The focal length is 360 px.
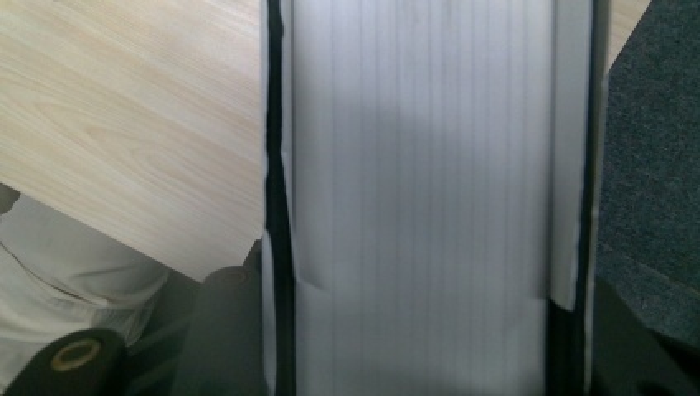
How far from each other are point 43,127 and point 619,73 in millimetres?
1209

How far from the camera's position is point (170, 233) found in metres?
0.290

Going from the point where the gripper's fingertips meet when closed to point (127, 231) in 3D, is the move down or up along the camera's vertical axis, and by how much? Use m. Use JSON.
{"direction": "down", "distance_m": 0.021}

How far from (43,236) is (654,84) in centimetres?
132.1

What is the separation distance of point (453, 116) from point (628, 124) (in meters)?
1.194

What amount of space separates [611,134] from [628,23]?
2.828 feet

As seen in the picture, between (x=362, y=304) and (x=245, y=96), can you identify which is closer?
(x=362, y=304)

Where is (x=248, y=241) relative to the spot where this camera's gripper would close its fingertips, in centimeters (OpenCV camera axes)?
(-9.1, 2.9, 17.8)

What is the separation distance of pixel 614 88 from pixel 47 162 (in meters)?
1.200

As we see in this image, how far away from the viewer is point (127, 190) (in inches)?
11.22

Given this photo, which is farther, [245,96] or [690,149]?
[690,149]

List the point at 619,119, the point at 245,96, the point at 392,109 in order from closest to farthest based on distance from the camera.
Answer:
the point at 392,109, the point at 245,96, the point at 619,119

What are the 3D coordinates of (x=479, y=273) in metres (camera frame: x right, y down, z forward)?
(0.022, 0.013, 0.059)

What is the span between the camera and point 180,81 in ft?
0.897

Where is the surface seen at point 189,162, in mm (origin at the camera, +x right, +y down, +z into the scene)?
(-126, -28, 282)

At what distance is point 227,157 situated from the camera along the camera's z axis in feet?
0.923

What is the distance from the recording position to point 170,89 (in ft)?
0.900

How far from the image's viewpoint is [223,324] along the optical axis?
0.207 feet

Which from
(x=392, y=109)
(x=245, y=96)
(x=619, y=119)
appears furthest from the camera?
(x=619, y=119)

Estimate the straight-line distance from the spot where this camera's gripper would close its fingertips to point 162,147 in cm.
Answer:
23.3

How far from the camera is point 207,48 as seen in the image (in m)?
0.270

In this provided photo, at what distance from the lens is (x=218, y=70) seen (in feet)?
0.893

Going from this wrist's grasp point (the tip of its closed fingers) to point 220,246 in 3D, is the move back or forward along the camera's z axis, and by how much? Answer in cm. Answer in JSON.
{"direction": "forward", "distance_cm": 17.9}

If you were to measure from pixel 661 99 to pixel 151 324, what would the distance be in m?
1.283

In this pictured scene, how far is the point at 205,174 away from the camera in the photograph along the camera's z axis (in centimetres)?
28.3

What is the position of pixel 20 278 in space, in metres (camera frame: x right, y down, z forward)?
(-0.320, 0.079, 0.347)
